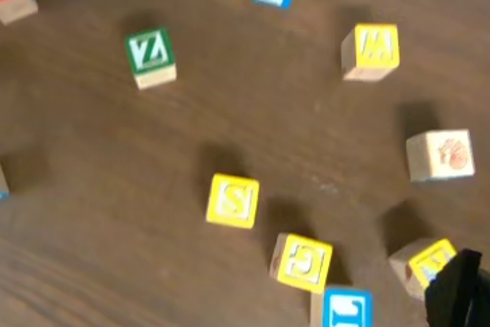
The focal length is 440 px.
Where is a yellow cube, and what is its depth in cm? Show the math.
Pixel: (234, 197)
Edge pixels: (209, 197), (257, 205)
Apparent size = sqrt((257 - 209)^2 + (205 - 197)^2) = 49 px
Real size ≈ 3.2 cm
Depth = focal length * real size / apparent size = 440 * 3.2 / 49 = 28.7 cm
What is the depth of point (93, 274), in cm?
30.8
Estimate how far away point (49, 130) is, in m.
0.328
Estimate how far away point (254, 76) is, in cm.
33.5
